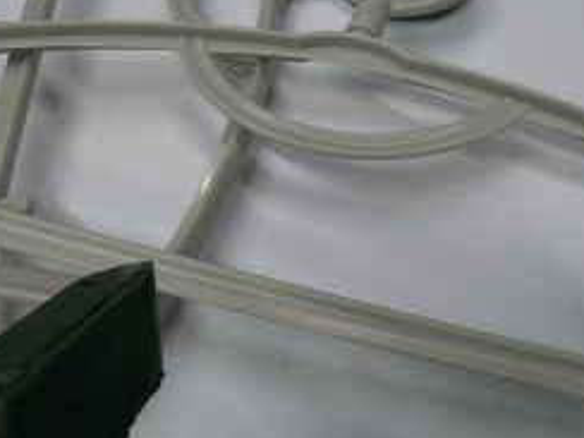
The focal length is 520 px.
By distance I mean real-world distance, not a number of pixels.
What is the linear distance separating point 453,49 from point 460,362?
0.131 m

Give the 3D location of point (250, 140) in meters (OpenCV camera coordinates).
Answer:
(-0.014, -0.027, 0.186)

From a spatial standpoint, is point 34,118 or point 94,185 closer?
point 94,185

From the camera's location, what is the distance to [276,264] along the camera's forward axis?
0.531ft

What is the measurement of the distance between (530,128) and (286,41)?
91mm

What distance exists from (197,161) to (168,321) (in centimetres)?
6.1

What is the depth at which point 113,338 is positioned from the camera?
0.075 metres

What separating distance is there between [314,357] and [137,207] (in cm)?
8.2

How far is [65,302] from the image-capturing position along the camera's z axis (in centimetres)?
7.7

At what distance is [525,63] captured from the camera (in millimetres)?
194

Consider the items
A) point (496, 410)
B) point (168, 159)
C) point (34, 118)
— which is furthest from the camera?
point (34, 118)

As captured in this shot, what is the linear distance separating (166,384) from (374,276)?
0.066m

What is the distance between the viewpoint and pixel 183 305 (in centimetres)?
15.9

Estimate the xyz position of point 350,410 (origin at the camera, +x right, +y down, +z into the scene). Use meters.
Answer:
(0.015, 0.050, 0.133)

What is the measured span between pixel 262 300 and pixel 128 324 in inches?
2.57

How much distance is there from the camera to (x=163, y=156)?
0.195 meters

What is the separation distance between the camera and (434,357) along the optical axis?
0.130 meters

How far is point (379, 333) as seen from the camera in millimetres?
133

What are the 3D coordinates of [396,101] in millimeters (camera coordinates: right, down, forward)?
(39, -44, 192)

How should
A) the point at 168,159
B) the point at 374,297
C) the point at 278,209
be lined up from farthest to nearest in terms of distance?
1. the point at 168,159
2. the point at 278,209
3. the point at 374,297

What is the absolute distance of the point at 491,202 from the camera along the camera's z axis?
0.161m

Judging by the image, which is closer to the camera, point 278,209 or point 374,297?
point 374,297

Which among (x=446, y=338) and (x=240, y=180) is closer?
(x=446, y=338)
